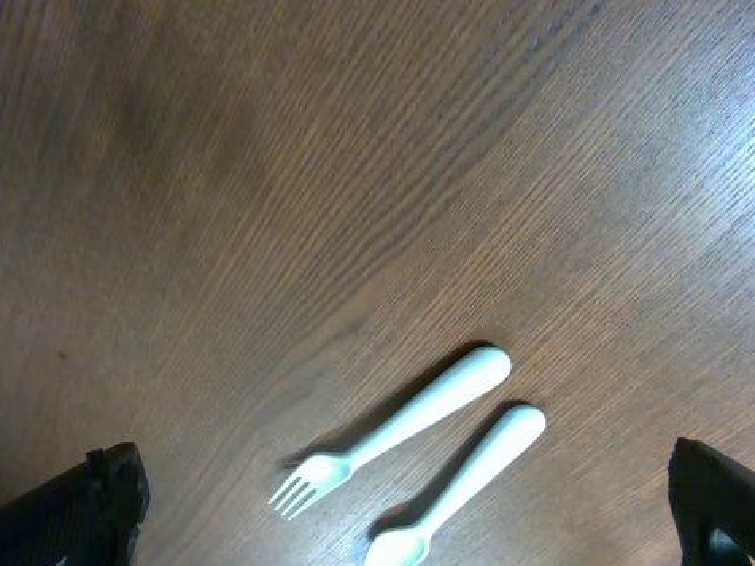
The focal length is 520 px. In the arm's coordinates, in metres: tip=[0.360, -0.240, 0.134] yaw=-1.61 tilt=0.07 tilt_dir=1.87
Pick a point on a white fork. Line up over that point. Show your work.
White fork: at (396, 426)
Spot straight below the gripper: (416, 221)
Error right in the picture ≈ -0.009 m
Error up in the picture ≈ -0.108 m
Picture right, in the arm's axes = (cos(yaw), sin(yaw)) = (cos(-1.61), sin(-1.61)) = (-0.039, -0.999)
Picture up, in the arm's axes = (-sin(yaw), cos(yaw)) = (0.999, -0.039)
Move = error right × picture right + error up × picture up = -0.009 × (-0.039, -0.999) + (-0.108) × (0.999, -0.039) = (-0.108, 0.013) m
Goal = tip + move = (0.360, -0.240) + (-0.108, 0.013) = (0.252, -0.227) m
Distance to move = √((-0.108)² + 0.013²) = 0.109 m
Already lined up (within 0.02 m)? 0.109 ≥ 0.02, so no
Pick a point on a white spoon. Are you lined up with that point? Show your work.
White spoon: at (460, 488)
Spot straight below the gripper: (416, 221)
Error right in the picture ≈ 0.026 m
Error up in the picture ≈ -0.152 m
Picture right, in the arm's axes = (cos(yaw), sin(yaw)) = (cos(-1.61), sin(-1.61)) = (-0.039, -0.999)
Picture up, in the arm's axes = (-sin(yaw), cos(yaw)) = (0.999, -0.039)
Move = error right × picture right + error up × picture up = 0.026 × (-0.039, -0.999) + (-0.152) × (0.999, -0.039) = (-0.153, -0.020) m
Goal = tip + move = (0.360, -0.240) + (-0.153, -0.020) = (0.207, -0.260) m
Distance to move = √((-0.153)² + (-0.020)²) = 0.154 m
Lined up (within 0.02 m)? 0.154 ≥ 0.02, so no
